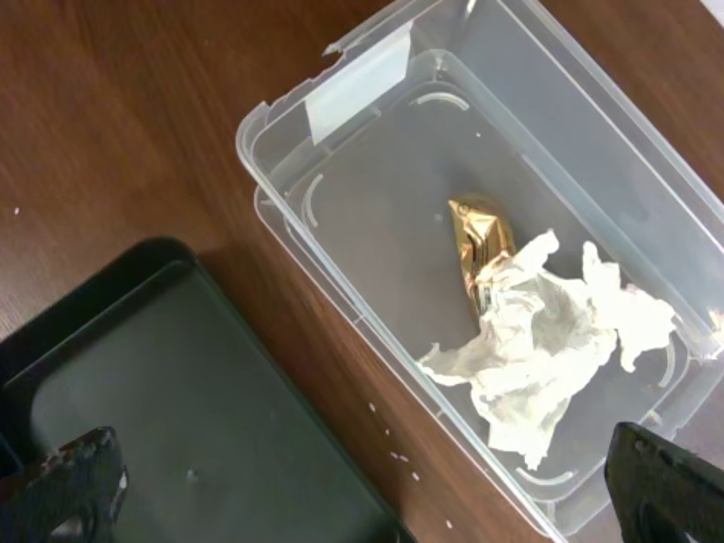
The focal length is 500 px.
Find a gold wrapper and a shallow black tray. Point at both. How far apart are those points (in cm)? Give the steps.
Gold wrapper: at (482, 230), depth ~ 33.3 cm
Shallow black tray: at (140, 358), depth ~ 33.6 cm
Gap in the image plane ~ 24.7 cm
Depth gap = 33.6 - 33.3 = 0.3 cm
Distance = sqrt(gap in the image plane**2 + depth gap**2) = sqrt(24.7**2 + 0.3**2) = 24.7 cm
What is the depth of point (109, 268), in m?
0.307
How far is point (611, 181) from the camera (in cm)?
33.0
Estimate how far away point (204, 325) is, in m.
0.341
